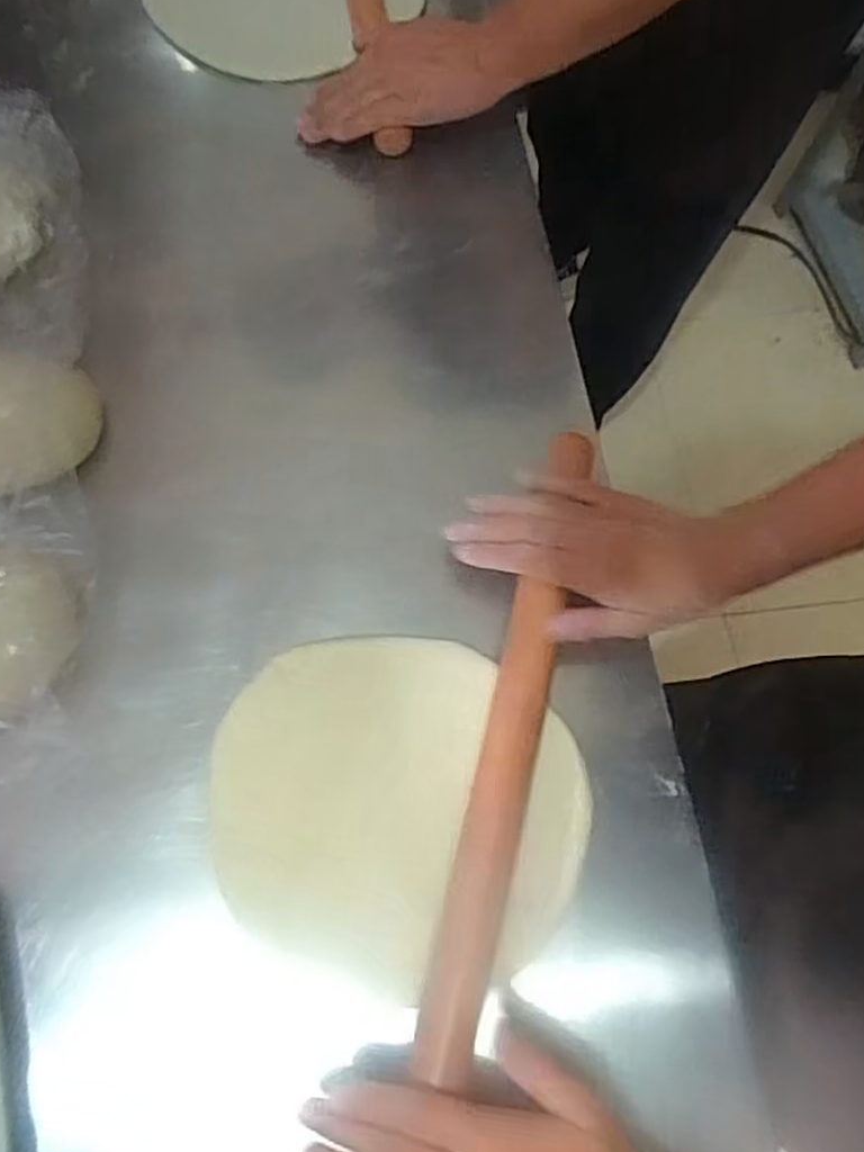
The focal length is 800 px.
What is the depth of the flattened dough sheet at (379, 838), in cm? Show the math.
Edge pixels: (207, 821), (591, 821)
True size: about 23.1 cm
Apparent size = 591 - 207 = 384 px
Depth = focal length * true size / apparent size = 800 * 23.1 / 384 = 48.1 cm
